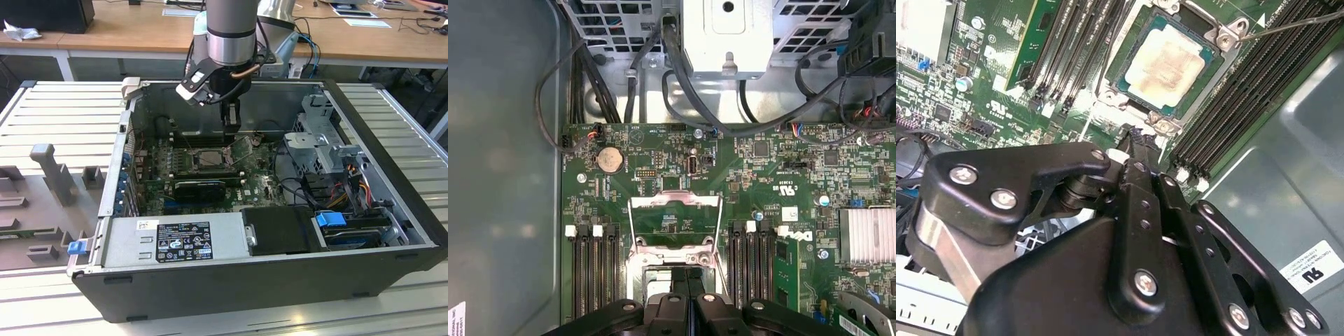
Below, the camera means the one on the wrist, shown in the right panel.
What's the cpu at <1167, 61>'s width? Tell me briefly.
=> Approximately 4 centimeters.
Checking: how far is the cpu at <1167, 61> from my camera right now? Tell me briefly.
=> About 18 centimeters.
